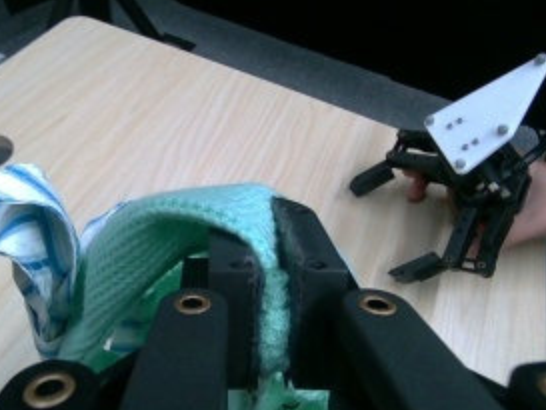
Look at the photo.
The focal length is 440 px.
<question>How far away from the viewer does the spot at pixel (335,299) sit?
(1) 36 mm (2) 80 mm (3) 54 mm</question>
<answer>2</answer>
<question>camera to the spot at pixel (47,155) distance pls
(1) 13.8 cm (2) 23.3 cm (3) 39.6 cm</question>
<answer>3</answer>
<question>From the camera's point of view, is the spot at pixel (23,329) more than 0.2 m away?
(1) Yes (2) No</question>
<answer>1</answer>
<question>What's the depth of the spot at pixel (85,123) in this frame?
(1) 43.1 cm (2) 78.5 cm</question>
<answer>1</answer>
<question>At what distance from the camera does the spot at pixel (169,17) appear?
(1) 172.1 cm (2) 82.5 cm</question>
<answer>1</answer>
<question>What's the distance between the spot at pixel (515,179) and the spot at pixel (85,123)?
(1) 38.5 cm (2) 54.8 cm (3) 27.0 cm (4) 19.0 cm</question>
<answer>1</answer>
